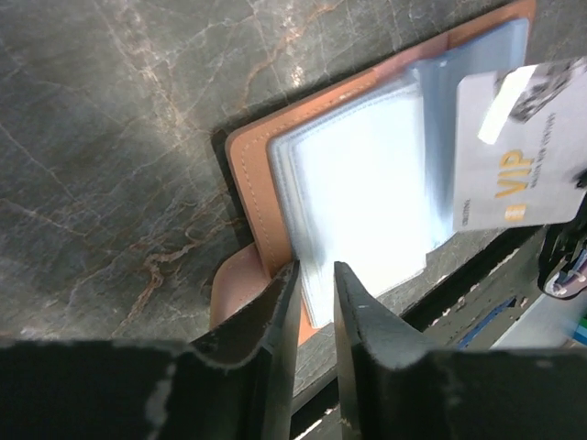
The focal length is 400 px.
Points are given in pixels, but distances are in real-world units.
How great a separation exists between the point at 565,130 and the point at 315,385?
0.167 m

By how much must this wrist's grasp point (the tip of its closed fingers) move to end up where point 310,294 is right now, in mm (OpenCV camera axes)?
(-1, 11, 10)

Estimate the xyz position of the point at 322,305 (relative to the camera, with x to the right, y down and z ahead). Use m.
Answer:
(0.012, 0.036, 0.166)

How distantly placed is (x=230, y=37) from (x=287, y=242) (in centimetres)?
6.7

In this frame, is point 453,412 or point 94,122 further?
point 94,122

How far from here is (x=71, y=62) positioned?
87 mm

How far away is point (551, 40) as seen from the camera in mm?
205

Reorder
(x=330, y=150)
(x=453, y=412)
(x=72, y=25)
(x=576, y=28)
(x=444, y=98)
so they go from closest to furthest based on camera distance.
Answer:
(x=453, y=412) → (x=72, y=25) → (x=330, y=150) → (x=444, y=98) → (x=576, y=28)

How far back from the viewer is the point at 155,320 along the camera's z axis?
0.127m

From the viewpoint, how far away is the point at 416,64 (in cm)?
14.3

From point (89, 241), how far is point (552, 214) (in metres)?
0.179

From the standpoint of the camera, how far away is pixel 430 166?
16.5 centimetres

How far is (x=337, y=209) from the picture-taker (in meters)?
0.142

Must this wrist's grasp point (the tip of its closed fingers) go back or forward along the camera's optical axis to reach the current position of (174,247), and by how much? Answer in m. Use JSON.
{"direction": "back", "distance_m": 0.028}

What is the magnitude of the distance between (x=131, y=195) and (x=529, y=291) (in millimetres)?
387

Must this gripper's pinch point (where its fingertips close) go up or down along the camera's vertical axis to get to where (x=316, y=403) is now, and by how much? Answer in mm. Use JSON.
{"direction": "down", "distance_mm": 85}

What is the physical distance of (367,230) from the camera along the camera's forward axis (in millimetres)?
155

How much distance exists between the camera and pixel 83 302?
11.1cm

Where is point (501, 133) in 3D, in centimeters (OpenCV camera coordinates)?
(7.8, -3.3, 14.4)

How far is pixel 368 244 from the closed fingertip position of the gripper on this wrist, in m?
0.026

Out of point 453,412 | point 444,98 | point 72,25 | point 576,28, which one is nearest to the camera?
point 453,412

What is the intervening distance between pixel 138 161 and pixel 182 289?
0.146 feet

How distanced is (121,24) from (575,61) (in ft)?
0.437

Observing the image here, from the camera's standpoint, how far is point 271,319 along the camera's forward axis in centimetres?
9.1

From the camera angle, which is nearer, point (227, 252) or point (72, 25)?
point (72, 25)

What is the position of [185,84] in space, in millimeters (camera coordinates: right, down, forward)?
(-27, -34, 103)

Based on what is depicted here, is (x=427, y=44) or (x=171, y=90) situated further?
(x=427, y=44)
